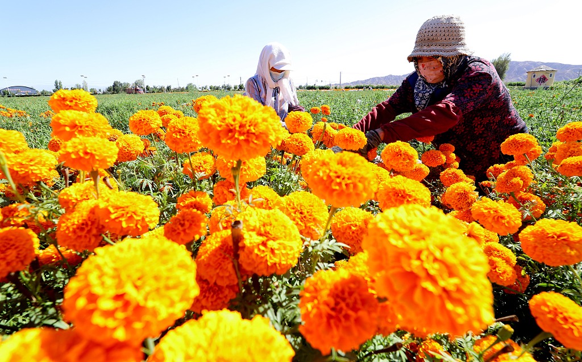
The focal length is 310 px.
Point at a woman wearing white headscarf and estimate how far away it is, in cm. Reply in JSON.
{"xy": [274, 81], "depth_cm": 221.0}
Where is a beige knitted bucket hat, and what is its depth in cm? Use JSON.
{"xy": [440, 38], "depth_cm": 137.1}
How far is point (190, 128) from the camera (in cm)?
89.0
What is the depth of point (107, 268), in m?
0.448
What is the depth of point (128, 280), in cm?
44.4
